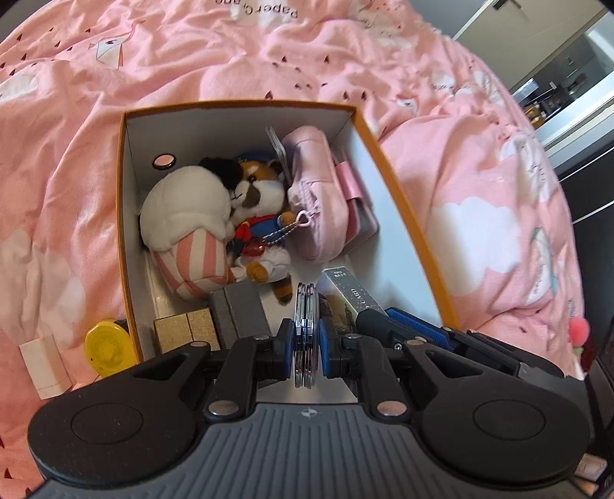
The surface at <508, 437> is how far from the camera (centimetres)?
Answer: about 4.1 cm
The surface at <125, 289> from the surface at <447, 120>, distance (centimetres)?
Answer: about 47.3 cm
Say how far the surface at <508, 437> is from the surface at <478, 126>. (Unit: centimetres)
Answer: about 56.1 cm
For this image, is the camera closer to the surface at <434, 98> or not, when compared with the surface at <478, 126>?
Answer: no
